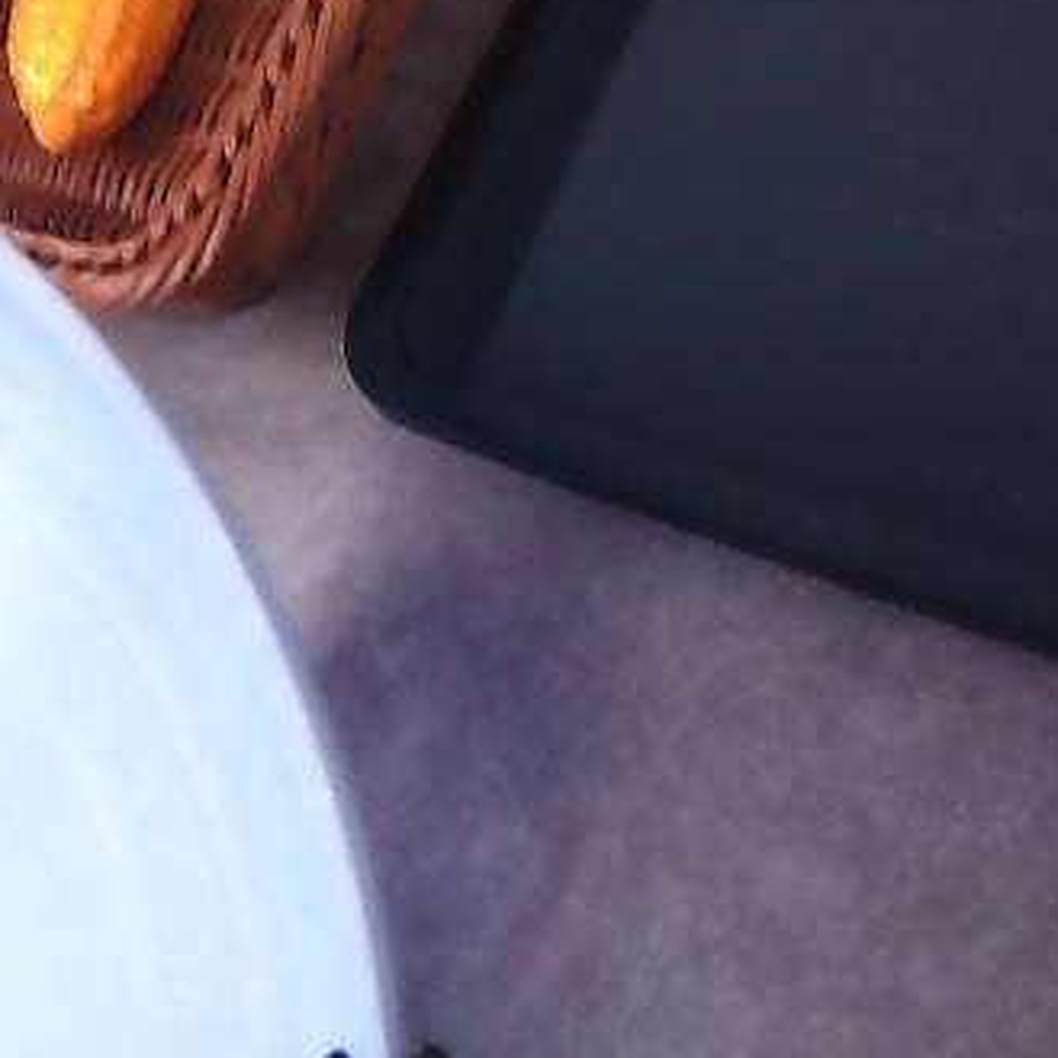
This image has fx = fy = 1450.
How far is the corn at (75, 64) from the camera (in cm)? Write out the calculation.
Physical size ≈ 4.0 cm
Endpoints: (11, 64), (168, 64)
Size in pixels = 168 - 11 = 157 px
Depth = focal length × physical size / size in pixels = 1450 × 4.0 / 157 = 36.9 cm
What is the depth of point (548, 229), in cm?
34.1
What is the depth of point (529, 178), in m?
0.35
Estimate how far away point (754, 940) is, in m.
0.28
